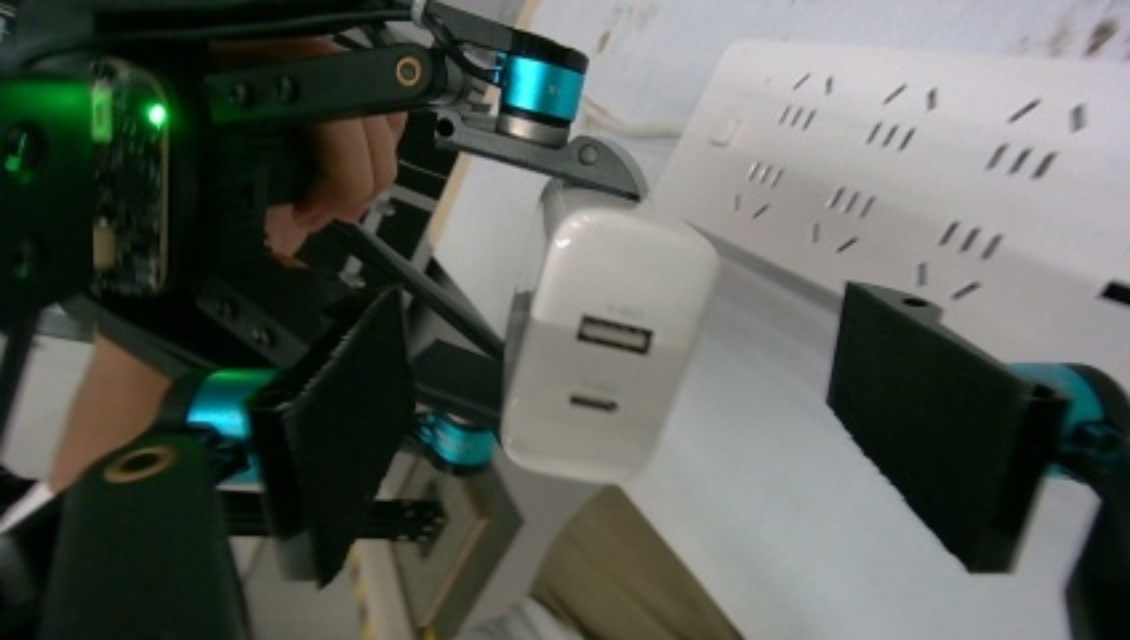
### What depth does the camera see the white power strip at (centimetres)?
16.9

